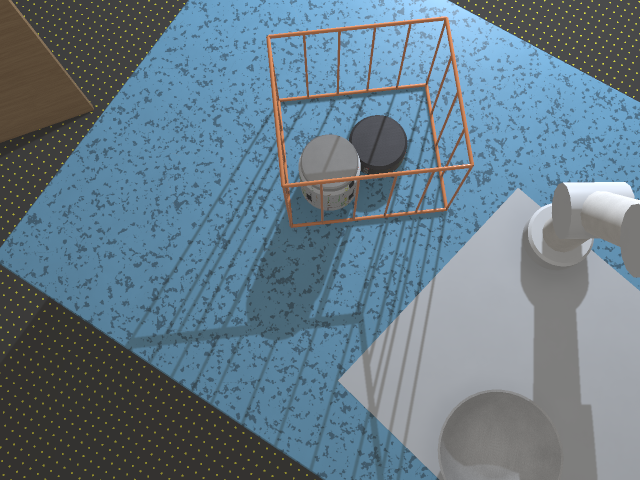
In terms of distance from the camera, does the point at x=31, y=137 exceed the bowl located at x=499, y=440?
yep

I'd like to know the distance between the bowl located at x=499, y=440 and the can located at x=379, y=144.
approx. 43.9 centimeters

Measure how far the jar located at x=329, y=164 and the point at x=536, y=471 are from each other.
approx. 48.5 centimeters

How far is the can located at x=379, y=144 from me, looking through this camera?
approx. 97.2 centimeters

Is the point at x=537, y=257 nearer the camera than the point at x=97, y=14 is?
yep

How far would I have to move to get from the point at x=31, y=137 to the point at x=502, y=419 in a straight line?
approx. 135.5 centimeters

